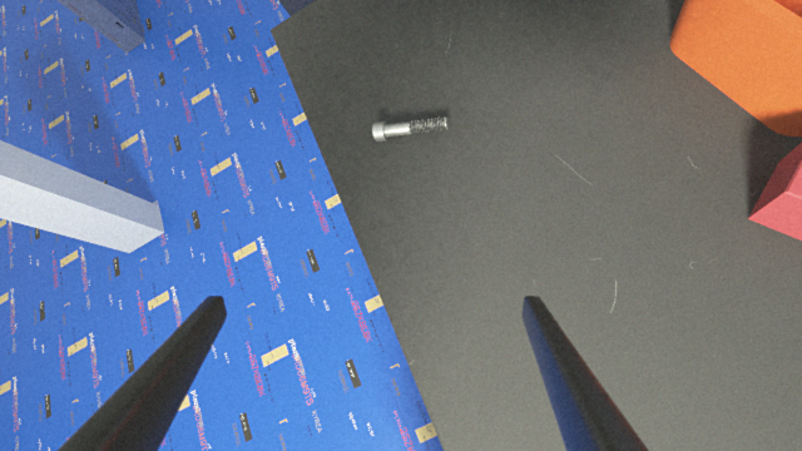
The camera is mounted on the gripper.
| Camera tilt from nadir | 25° |
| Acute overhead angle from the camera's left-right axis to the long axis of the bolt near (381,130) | 3° |
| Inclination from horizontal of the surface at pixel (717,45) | 90° |
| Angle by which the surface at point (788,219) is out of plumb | 0° |
